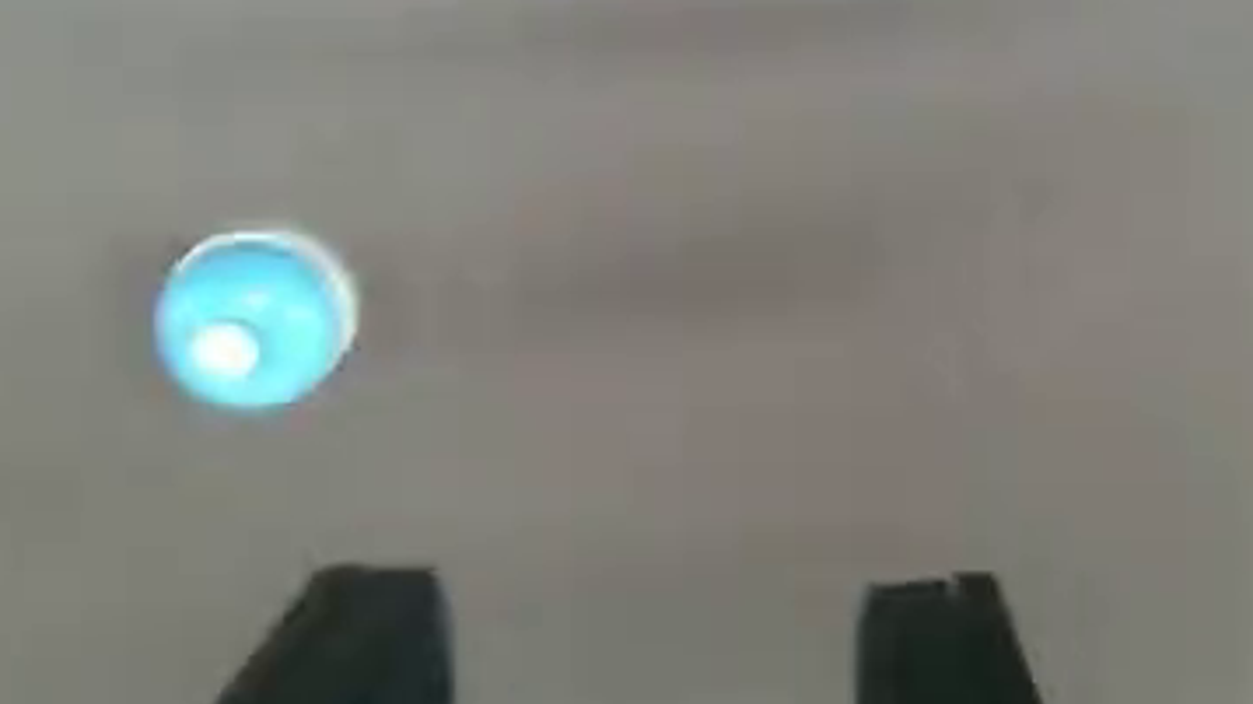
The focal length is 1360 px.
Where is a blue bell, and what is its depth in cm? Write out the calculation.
Pixel: (260, 302)
Opposite edges: (155, 318), (355, 318)
Size in the image = 355 - 155 = 200 px
True size ≈ 6.5 cm
Distance = focal length × true size / size in the image = 1360 × 6.5 / 200 = 44.2 cm
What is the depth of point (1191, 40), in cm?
46.5
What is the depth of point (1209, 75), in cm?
46.8
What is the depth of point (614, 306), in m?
0.486
